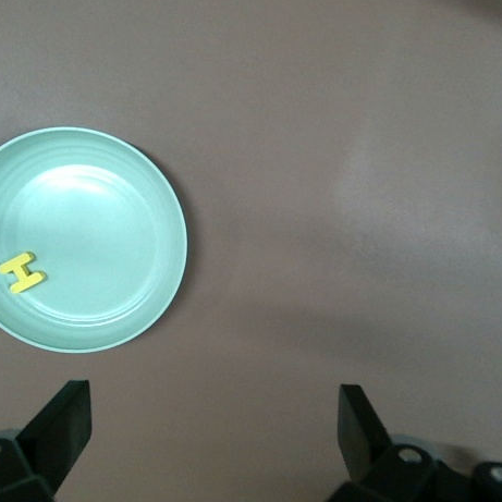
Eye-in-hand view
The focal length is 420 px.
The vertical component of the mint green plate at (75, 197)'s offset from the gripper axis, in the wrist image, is 8.6 cm up.
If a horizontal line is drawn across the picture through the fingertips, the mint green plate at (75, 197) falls above it.
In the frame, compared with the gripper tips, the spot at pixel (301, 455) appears lower.
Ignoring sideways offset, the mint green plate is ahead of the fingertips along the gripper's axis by 22.7 cm.
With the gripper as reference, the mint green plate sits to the left.
